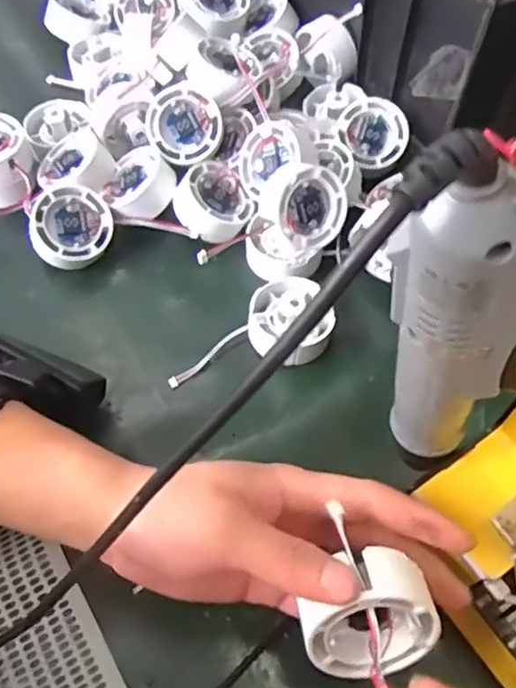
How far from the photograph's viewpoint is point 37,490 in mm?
297

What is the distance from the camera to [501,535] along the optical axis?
282 millimetres

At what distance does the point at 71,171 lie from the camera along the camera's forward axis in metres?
0.453

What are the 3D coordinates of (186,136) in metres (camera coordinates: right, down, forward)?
(-0.052, -0.149, 0.456)

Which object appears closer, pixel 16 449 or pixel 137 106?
pixel 16 449

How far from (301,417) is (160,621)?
0.153 metres

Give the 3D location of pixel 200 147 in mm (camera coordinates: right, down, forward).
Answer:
(-41, -141, 455)

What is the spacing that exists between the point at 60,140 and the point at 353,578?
389mm

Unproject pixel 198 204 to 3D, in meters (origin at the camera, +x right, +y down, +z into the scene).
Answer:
(-0.041, -0.097, 0.442)

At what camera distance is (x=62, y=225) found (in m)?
0.431

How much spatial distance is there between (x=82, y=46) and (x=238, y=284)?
0.282 m

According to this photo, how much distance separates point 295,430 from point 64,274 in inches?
7.68

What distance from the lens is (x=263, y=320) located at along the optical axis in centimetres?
41.6

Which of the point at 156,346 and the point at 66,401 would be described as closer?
the point at 66,401

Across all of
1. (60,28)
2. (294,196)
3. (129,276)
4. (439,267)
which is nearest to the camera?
(439,267)

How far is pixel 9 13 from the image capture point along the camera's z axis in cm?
68.0

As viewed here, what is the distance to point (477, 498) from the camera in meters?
0.291

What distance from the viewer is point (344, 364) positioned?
422mm

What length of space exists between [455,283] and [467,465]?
14.7 centimetres

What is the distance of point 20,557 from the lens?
1.087 ft

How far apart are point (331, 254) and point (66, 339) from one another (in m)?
0.192

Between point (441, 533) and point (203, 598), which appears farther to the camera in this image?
point (203, 598)

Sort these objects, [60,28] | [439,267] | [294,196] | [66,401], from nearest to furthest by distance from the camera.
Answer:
[439,267]
[66,401]
[294,196]
[60,28]
